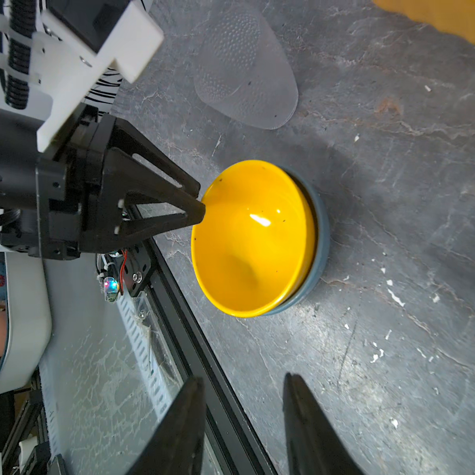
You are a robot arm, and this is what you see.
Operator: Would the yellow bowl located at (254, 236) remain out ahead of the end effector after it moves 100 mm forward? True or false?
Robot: true
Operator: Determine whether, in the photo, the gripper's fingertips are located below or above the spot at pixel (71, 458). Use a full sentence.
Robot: In the photo, the gripper's fingertips are above the spot at pixel (71, 458).
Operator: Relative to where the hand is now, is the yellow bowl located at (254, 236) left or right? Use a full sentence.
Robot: Relative to my fingers, the yellow bowl located at (254, 236) is on my right.
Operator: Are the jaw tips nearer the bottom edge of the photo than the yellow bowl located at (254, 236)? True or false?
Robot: True.
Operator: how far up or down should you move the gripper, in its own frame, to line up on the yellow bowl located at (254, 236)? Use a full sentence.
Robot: The up/down move of the end effector in its own frame that lines it up with the yellow bowl located at (254, 236) is 24 mm down.
